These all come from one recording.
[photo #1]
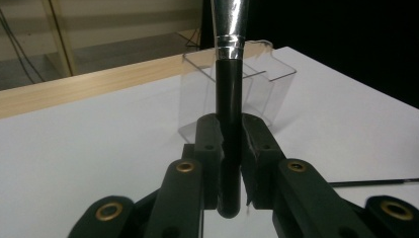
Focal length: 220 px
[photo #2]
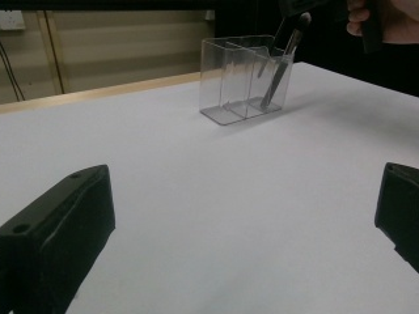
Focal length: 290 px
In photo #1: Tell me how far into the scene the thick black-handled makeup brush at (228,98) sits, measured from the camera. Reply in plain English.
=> Along the camera's viewing axis, the thick black-handled makeup brush at (228,98) is 8.4 cm out.
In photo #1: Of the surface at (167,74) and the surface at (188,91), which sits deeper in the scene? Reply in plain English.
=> Depth comparison of the surface at (167,74) and the surface at (188,91): the farther is the surface at (167,74).
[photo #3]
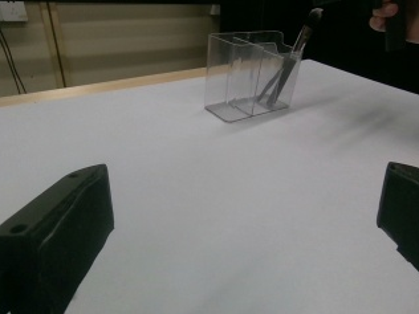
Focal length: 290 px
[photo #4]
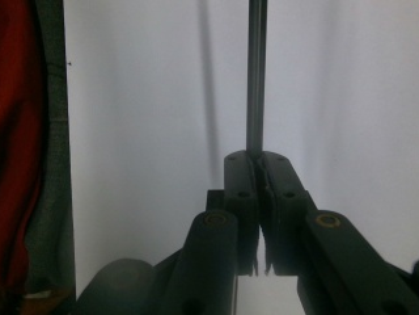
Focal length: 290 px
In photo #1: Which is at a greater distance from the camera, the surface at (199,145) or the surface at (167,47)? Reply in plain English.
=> Of the two, the surface at (199,145) and the surface at (167,47), the farther is the surface at (167,47).
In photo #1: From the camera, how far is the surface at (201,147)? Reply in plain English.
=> Looking through the camera, the surface at (201,147) is about 7.0 cm away.
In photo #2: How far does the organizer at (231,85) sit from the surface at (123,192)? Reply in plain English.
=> The actual distance between the surface at (123,192) and the organizer at (231,85) is close to 18.9 cm.
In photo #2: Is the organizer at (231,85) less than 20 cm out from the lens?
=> No
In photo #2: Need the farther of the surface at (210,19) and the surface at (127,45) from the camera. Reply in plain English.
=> Between the surface at (210,19) and the surface at (127,45), the one lying at greater depth is the surface at (210,19).
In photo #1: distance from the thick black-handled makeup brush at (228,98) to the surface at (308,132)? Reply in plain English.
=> From the thick black-handled makeup brush at (228,98) to the surface at (308,132) it is 26.4 cm.
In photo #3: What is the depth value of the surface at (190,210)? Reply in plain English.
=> Measured from the camera, the surface at (190,210) is 24.0 cm away.
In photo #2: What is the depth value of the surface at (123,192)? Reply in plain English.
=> Seen from the camera, the surface at (123,192) lies at a depth of 25.8 cm.
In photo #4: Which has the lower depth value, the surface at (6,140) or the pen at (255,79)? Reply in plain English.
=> For the surface at (6,140) versus the pen at (255,79), closer to the camera is the pen at (255,79).
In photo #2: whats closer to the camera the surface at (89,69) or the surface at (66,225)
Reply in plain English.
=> Depth-wise, of the surface at (89,69) and the surface at (66,225), the nearer is the surface at (66,225).
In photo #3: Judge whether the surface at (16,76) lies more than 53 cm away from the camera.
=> Yes
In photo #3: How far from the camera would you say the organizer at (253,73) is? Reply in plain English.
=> Seen from the camera, the organizer at (253,73) lies at a depth of 35.8 cm.
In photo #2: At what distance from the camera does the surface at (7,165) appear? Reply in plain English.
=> The distance from the camera to the surface at (7,165) is 28.1 cm.
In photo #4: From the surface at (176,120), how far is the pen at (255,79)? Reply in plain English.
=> From the surface at (176,120) to the pen at (255,79) it is 9.8 cm.
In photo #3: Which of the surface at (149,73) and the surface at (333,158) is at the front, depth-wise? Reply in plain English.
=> For the surface at (149,73) versus the surface at (333,158), closer to the camera is the surface at (333,158).
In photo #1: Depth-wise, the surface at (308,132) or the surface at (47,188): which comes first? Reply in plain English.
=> Of the surface at (308,132) and the surface at (47,188), nearest the camera position is the surface at (47,188).
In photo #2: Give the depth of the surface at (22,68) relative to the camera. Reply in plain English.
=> From the lens, the surface at (22,68) is about 126.6 cm away.
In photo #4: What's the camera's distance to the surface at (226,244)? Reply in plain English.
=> Seen from the camera, the surface at (226,244) lies at a depth of 6.0 cm.
